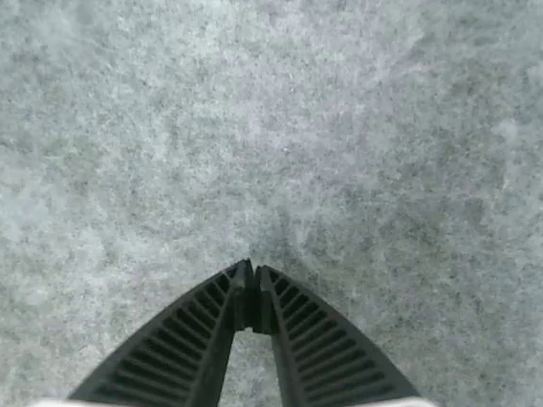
3D distance between the surface at [451, 33] and the surface at [455, 132] - 3.3 centimeters
camera depth of the surface at [451, 33] - 14.1 centimeters
the surface at [411, 286] distance from lens - 13.5 centimeters
lens-to-surface at [455, 132] distance - 13.8 centimeters
more remote of the surface at [23, 284] and the surface at [299, 347] - The surface at [23, 284]
